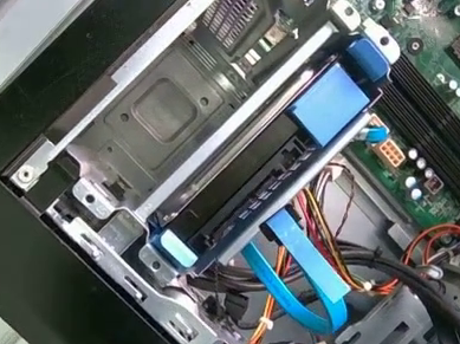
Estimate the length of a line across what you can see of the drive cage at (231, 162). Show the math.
Physical size: about 14.2 cm
Endpoints: (112, 280), (375, 22)
Size in the image = sqrt((375 - 112)^2 + (280 - 22)^2) = 368 px
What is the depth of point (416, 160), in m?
0.333
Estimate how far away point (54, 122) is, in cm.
16.1
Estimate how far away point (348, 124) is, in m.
0.195
